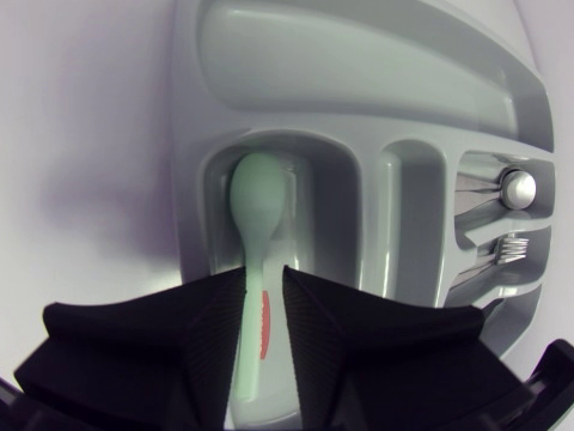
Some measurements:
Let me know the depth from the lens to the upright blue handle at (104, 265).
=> no upright blue handle visible
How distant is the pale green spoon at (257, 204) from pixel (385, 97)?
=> ~0.106 metres
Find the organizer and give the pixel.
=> (189, 144)
